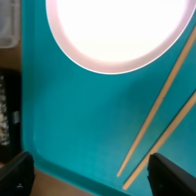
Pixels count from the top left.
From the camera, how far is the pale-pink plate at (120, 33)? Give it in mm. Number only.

227

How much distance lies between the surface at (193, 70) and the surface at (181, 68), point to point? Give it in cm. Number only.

1.3

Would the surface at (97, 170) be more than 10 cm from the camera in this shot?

yep

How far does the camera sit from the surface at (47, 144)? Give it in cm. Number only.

32.4

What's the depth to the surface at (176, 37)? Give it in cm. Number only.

19.0

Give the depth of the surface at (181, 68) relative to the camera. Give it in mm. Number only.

210

